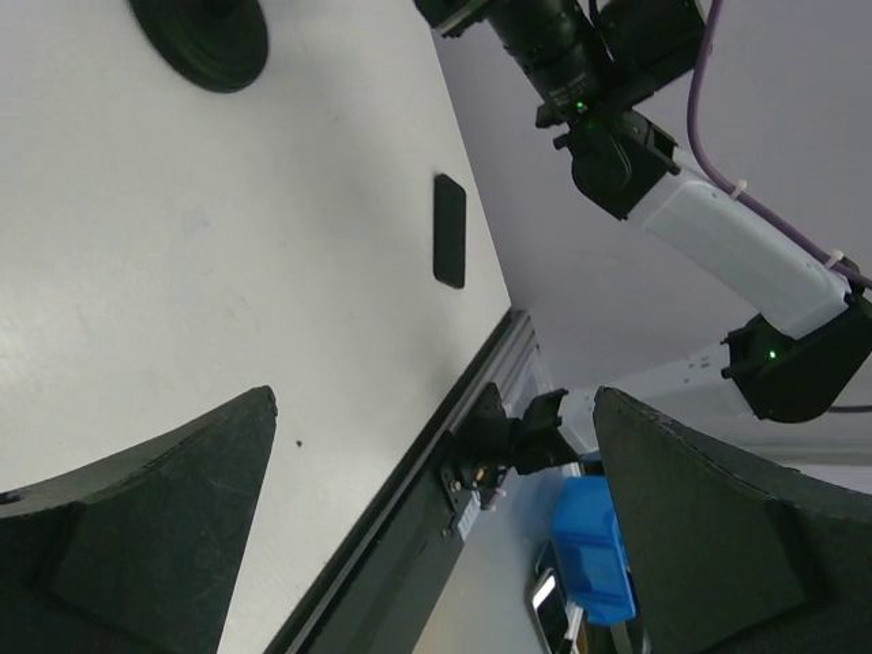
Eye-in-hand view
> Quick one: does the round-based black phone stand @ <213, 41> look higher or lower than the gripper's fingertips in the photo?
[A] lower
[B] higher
[B]
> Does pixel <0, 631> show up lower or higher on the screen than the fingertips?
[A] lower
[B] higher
[A]
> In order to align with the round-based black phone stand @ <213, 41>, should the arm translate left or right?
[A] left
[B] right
[A]
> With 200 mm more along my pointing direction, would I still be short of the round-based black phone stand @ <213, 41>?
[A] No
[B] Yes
[B]
